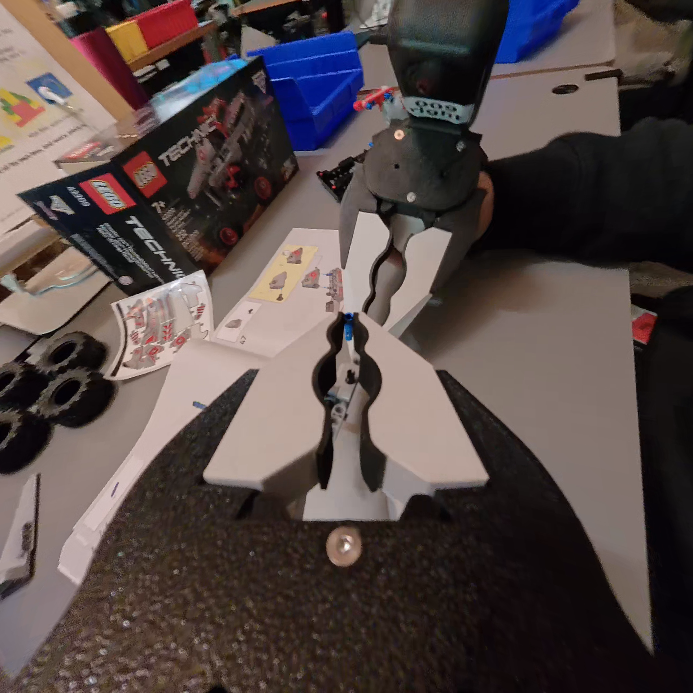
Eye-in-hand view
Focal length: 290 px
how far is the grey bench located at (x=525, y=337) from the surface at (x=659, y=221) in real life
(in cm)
13.3 centimetres
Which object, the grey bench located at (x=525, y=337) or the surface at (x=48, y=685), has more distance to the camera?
the grey bench located at (x=525, y=337)
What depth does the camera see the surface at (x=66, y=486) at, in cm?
24.2 centimetres
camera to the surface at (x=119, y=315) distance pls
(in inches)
13.4 inches
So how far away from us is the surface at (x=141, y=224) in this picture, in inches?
11.6 inches
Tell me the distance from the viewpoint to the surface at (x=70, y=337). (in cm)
31.4 centimetres
